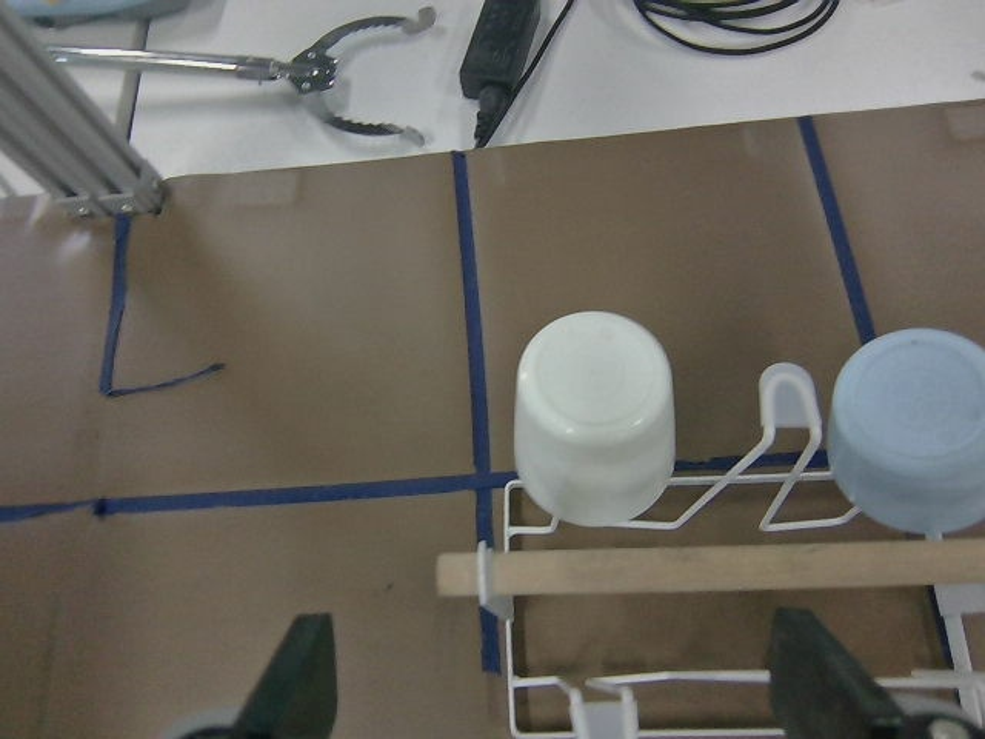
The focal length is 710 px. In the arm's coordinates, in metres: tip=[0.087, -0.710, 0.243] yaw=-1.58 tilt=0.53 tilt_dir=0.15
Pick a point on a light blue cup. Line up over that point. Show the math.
Light blue cup: at (908, 407)
Spot straight below the gripper: (565, 669)
Gap right in the picture ≈ 0.133 m
Gap up in the picture ≈ 0.082 m
Picture right, in the arm's axes = (cos(yaw), sin(yaw)) = (cos(-1.58), sin(-1.58)) = (-0.009, -1.000)
Picture up, in the arm's axes = (-sin(yaw), cos(yaw)) = (1.000, -0.009)
Move = gap right × picture right + gap up × picture up = 0.133 × (-0.009, -1.000) + 0.082 × (1.000, -0.009) = (0.081, -0.134) m
Goal = tip + move = (0.087, -0.710) + (0.081, -0.134) = (0.168, -0.844) m
Distance to move = √(0.081² + (-0.134)²) = 0.157 m
Lined up before moving (within 0.02 m)? 0.157 ≥ 0.02, so no
